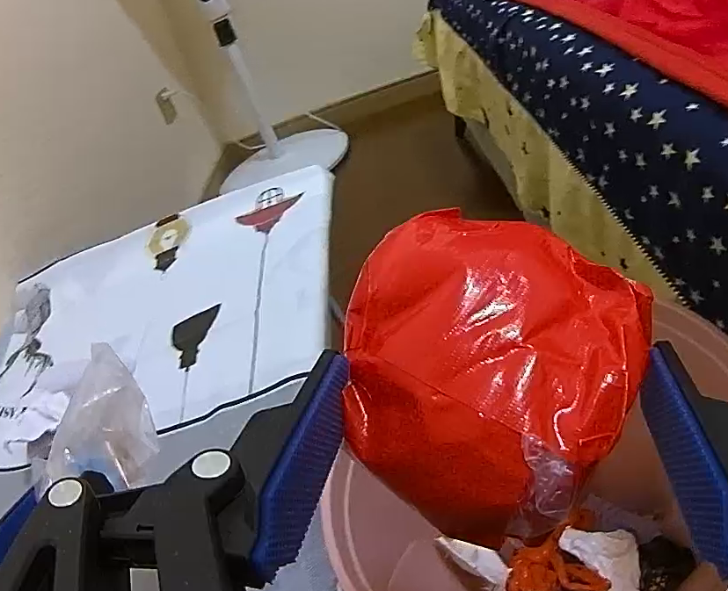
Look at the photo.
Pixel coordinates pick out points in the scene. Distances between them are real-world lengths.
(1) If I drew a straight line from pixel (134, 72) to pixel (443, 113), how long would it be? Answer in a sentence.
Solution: I'd say 34.0in.
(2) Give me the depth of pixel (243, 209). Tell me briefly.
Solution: Roughly 22.7in.
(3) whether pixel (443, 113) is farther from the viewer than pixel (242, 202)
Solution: yes
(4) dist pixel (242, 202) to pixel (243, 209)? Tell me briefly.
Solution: Just about 0.7in.
